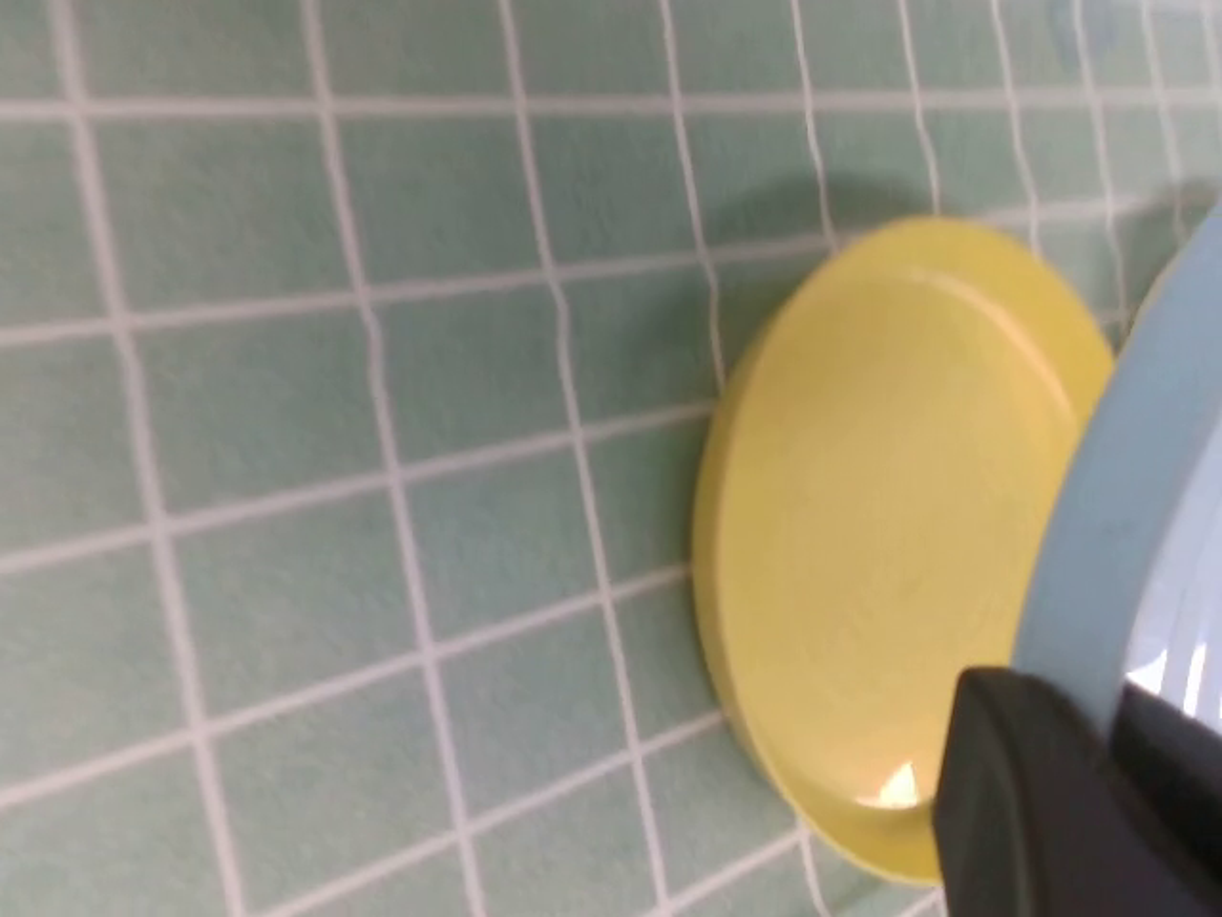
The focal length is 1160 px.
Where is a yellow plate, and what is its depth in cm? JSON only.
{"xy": [879, 537], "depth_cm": 34.7}
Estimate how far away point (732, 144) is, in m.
0.320
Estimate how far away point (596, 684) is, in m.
0.290
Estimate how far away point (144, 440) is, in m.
0.239
